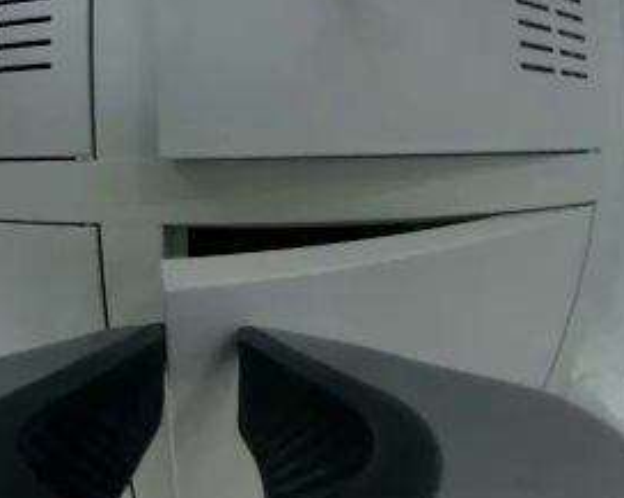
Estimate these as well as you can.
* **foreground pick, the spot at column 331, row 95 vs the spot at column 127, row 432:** the spot at column 127, row 432
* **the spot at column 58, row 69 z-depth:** 10.6 cm
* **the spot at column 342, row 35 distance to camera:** 12.0 cm
